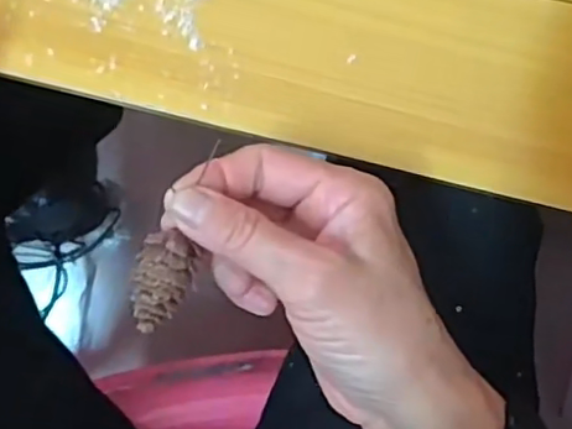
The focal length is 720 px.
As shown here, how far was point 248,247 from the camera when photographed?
25.2cm

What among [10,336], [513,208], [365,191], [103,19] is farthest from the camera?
[10,336]

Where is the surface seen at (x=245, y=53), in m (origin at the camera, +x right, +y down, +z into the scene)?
(-0.018, -0.075, 0.334)

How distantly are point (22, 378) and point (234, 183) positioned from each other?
23.2 centimetres

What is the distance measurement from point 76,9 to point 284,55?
9.6cm

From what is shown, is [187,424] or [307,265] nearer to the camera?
[307,265]

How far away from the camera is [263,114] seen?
338 millimetres

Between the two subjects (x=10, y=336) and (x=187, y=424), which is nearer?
(x=10, y=336)

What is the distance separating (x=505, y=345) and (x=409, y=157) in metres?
0.120

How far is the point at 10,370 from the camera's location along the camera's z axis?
1.413ft

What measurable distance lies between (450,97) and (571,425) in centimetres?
66.4

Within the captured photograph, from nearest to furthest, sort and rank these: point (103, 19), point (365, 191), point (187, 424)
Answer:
point (365, 191) → point (103, 19) → point (187, 424)

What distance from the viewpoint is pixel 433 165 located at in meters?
0.349

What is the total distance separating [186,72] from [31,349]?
8.32 inches

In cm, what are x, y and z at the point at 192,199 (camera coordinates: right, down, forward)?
(-3.3, -0.6, 26.1)

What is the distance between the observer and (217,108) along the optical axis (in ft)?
1.096

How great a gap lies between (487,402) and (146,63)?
0.678ft

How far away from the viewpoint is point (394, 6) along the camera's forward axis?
0.339 meters

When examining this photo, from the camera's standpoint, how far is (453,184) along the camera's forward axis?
354mm

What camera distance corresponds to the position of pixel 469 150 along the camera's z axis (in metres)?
0.351

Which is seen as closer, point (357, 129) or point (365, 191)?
point (365, 191)

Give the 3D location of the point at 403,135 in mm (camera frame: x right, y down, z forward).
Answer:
(57, -39, 346)

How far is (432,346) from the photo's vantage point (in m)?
0.254
